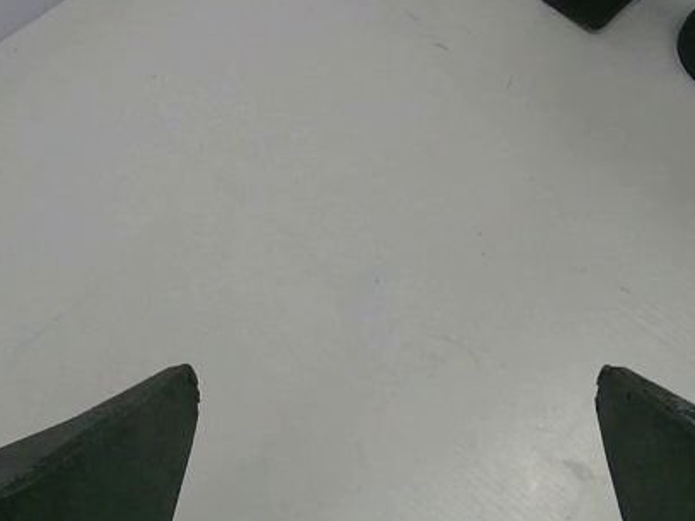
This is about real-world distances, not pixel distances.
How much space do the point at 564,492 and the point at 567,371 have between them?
7.9 cm

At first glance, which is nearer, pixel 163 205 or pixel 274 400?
pixel 274 400

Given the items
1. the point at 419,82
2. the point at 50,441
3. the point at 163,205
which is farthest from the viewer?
the point at 419,82

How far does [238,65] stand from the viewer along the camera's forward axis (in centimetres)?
57.7

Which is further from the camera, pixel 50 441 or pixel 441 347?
pixel 441 347

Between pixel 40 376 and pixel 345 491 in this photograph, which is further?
pixel 40 376

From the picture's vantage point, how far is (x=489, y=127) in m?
0.53

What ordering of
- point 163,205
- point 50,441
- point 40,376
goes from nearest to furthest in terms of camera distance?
1. point 50,441
2. point 40,376
3. point 163,205

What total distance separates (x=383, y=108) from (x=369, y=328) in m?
0.19

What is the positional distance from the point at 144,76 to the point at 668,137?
0.43 metres

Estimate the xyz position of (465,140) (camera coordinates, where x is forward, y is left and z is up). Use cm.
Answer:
(52.2, -9.2, 9.2)

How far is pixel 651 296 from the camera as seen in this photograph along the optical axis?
44.6 cm

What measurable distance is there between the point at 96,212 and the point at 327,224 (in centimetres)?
17.3

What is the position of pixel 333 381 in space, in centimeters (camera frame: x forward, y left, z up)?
(43.8, 0.9, -8.0)

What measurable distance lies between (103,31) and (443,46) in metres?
0.29

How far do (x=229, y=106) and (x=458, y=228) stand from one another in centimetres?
21.3

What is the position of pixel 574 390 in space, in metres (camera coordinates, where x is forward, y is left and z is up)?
(0.420, -0.147, -0.084)

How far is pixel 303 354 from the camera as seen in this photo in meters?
0.45

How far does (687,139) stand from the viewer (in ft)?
1.66

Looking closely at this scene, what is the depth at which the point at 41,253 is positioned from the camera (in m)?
0.50

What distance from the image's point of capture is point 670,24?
1.845ft

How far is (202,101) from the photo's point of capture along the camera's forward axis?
0.56 metres

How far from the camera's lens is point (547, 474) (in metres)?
0.40
